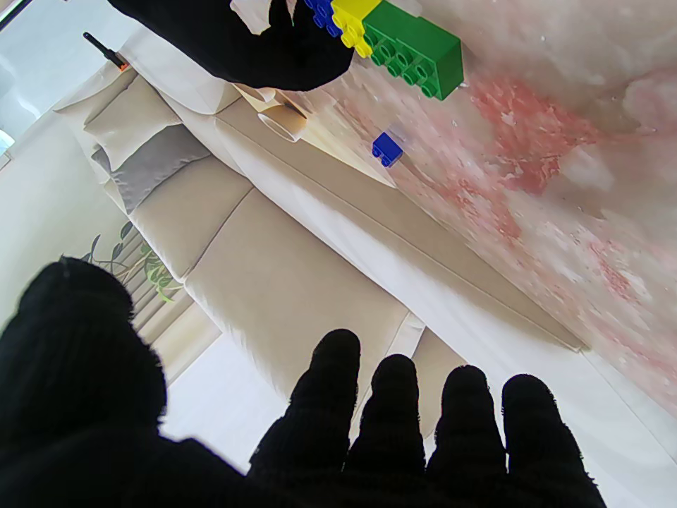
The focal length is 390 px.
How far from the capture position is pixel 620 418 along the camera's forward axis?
1.402ft

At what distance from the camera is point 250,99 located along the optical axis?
0.80 meters

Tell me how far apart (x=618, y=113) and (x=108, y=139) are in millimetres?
964

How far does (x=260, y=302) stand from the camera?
2.021 feet

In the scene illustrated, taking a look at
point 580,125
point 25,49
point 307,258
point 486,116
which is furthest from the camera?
point 25,49

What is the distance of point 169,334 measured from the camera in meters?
0.66

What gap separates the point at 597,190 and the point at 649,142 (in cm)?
5.6

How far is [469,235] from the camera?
480 mm

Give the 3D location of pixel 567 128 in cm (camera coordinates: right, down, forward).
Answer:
(11.7, -6.4, 19.0)

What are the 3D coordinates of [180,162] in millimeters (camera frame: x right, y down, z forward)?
(-308, -179, 779)

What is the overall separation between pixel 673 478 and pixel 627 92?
0.48 metres

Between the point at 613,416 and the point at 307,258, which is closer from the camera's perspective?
the point at 613,416

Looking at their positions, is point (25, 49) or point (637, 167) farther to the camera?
point (25, 49)

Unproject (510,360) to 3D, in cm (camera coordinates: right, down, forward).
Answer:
(22.2, 13.8, 48.1)

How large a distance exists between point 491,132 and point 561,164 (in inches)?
2.11

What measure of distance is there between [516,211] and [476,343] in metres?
0.24

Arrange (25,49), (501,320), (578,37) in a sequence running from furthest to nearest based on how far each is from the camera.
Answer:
(25,49), (501,320), (578,37)

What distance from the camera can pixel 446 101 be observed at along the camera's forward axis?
26.6cm

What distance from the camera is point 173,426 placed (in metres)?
0.62

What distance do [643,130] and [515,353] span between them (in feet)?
1.27

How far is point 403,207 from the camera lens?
0.59 m

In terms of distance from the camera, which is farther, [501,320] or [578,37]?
[501,320]

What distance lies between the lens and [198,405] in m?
0.61
